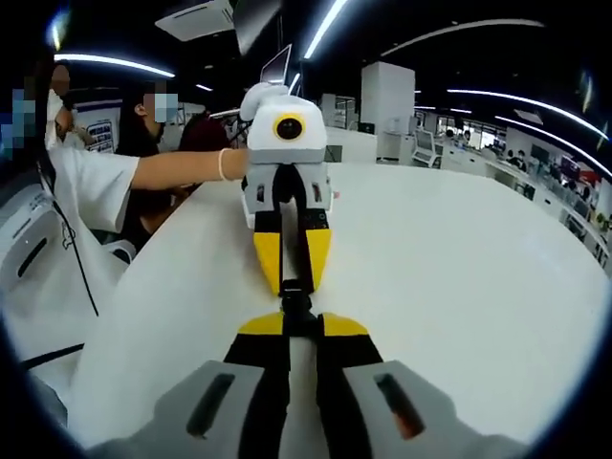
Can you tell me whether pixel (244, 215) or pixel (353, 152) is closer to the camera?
pixel (244, 215)
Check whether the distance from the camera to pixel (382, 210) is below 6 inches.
nope
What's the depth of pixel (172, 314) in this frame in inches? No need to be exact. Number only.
5
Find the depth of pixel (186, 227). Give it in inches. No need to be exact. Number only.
9
